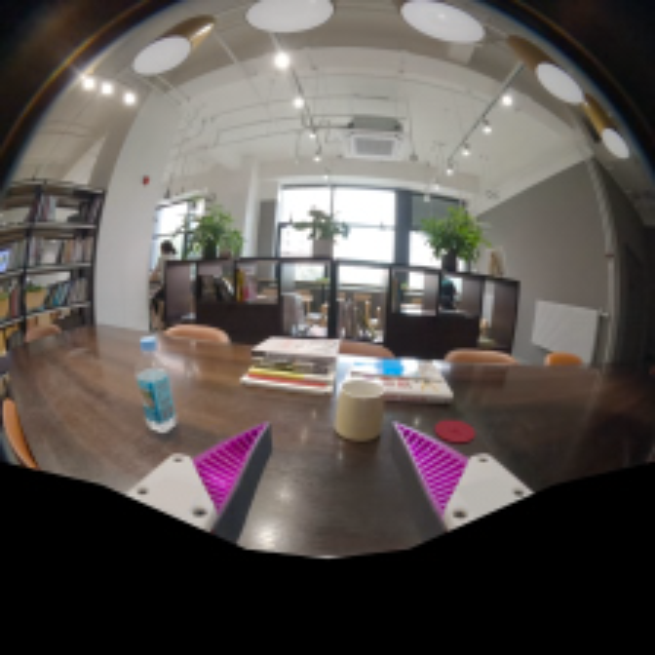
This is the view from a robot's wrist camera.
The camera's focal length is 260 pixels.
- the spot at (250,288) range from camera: 187.8cm
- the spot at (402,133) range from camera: 256.7cm
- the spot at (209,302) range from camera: 183.3cm
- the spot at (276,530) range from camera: 21.5cm
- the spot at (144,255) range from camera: 256.1cm
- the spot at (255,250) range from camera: 615.6cm
